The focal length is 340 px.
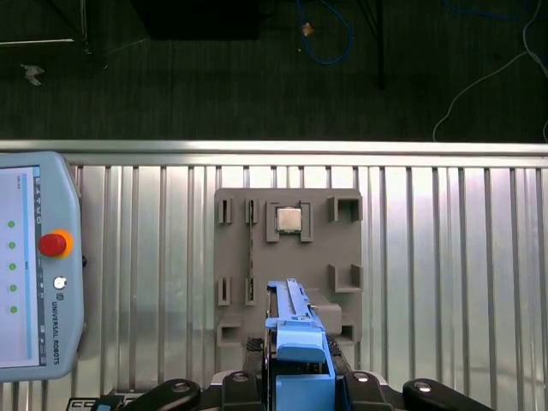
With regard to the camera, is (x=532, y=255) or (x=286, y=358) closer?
(x=286, y=358)

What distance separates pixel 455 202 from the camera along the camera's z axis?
49.8cm

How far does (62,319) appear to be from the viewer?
0.431 meters

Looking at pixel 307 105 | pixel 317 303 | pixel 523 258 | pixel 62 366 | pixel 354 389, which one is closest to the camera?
pixel 354 389

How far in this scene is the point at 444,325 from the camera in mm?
487

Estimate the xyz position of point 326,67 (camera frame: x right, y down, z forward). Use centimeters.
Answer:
(21.0, -56.9, 135.1)

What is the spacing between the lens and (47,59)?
51.87 inches

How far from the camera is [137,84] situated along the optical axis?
132.6cm

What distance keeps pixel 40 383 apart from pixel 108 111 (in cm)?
110.7

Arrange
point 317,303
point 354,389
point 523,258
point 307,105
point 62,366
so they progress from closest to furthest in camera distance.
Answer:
point 354,389 → point 317,303 → point 62,366 → point 523,258 → point 307,105

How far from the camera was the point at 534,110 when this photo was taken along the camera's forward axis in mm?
1372

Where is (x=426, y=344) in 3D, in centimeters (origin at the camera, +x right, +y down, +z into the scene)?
(22.0, 19.5, 48.5)

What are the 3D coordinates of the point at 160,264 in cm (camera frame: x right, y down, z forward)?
(-16.0, 7.7, 47.8)

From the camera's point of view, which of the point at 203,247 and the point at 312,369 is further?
the point at 203,247

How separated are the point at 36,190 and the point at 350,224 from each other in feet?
1.394

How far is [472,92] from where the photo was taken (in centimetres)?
136.6

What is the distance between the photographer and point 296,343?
119 millimetres

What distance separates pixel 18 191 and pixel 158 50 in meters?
1.088

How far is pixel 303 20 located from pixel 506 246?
3.970 ft

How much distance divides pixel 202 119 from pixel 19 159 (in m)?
0.932

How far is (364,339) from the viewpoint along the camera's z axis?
48.2cm

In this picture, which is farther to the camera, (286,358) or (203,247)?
(203,247)

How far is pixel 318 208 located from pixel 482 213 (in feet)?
0.813
